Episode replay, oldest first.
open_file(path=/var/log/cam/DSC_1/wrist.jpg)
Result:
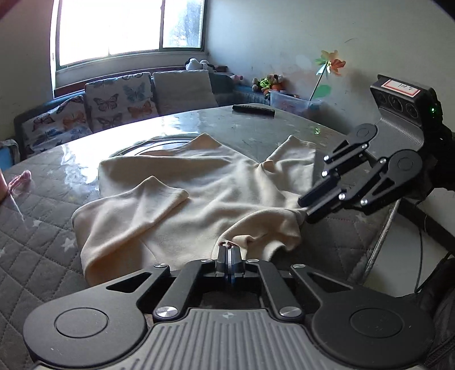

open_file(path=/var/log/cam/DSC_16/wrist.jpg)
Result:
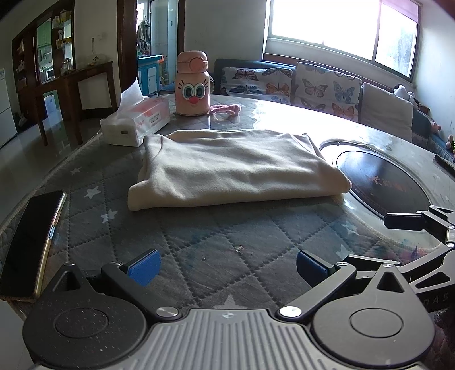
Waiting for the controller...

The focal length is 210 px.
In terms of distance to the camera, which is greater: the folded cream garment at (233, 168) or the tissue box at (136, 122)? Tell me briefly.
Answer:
I think the tissue box.
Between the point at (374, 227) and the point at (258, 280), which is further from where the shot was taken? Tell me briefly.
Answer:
The point at (374, 227) lies farther out.
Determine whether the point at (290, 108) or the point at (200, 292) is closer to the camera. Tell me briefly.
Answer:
The point at (200, 292) is nearer.
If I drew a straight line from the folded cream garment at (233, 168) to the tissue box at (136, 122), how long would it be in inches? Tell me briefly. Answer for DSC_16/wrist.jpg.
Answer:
It's about 7.4 inches.
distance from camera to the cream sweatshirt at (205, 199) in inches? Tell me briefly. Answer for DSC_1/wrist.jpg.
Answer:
Looks like 11.9 inches.
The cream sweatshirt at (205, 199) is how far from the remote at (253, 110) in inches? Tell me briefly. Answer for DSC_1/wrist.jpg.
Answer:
22.8 inches or so.
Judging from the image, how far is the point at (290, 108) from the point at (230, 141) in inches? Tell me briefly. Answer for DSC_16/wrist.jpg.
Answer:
It comes to 14.3 inches.
